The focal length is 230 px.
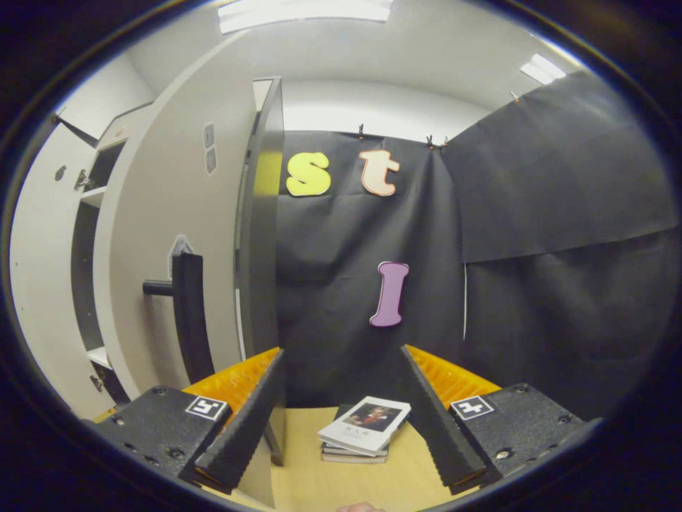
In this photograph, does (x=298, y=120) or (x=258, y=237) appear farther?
(x=298, y=120)

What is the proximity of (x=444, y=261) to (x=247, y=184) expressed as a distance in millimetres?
807

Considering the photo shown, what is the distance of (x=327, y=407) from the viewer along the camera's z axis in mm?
773

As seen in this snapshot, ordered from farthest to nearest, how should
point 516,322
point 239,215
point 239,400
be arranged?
point 516,322 → point 239,215 → point 239,400

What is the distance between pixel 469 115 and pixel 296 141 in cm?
117.1

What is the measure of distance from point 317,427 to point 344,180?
108.6cm

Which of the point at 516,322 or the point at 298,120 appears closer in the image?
the point at 516,322

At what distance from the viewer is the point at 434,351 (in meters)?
0.832

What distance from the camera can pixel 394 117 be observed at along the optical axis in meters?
1.020

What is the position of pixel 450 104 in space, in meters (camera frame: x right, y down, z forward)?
(0.732, -1.165, 1.068)

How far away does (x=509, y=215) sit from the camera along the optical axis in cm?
63.0

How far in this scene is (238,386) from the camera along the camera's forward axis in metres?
0.089

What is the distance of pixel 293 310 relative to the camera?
31.68 inches

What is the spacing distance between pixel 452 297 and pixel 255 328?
31.39 inches

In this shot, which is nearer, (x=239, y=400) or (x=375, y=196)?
(x=239, y=400)

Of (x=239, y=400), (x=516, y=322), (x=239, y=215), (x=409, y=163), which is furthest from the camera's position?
(x=409, y=163)

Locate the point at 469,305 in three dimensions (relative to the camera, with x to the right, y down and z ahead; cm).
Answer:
(54.5, 23.3, 82.9)

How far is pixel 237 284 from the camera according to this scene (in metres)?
0.308

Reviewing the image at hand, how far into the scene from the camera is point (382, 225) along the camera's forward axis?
2.929 ft

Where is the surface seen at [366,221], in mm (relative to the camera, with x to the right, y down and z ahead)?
(101, -153, 875)

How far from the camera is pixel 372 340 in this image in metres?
0.830

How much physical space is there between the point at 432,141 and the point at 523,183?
635mm

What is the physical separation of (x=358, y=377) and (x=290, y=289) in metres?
0.494
